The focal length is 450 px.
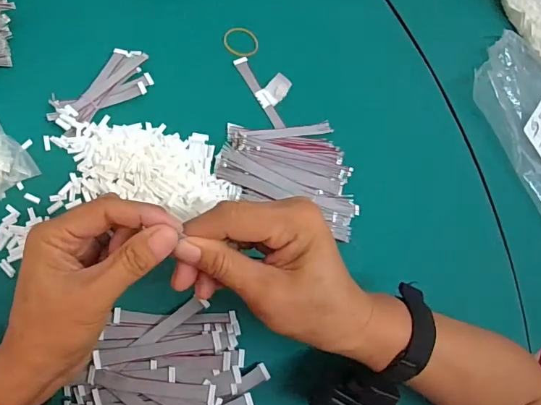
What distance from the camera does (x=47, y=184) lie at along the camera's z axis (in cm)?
32.0

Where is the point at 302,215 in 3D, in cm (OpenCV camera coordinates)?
(1.7, 0.7, 23.2)

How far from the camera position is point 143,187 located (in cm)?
33.0

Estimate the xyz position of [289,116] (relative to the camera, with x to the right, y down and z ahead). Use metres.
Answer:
(0.020, -0.075, 0.395)

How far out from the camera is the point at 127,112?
0.354m

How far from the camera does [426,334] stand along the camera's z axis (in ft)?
0.884

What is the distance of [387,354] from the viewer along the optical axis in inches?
10.52

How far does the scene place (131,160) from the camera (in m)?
0.330

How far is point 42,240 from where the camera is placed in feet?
0.697

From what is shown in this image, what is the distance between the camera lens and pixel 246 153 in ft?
1.172

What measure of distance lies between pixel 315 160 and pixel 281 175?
3.6cm

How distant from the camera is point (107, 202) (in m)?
0.224

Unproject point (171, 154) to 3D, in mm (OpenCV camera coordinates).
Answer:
(-78, -38, 345)
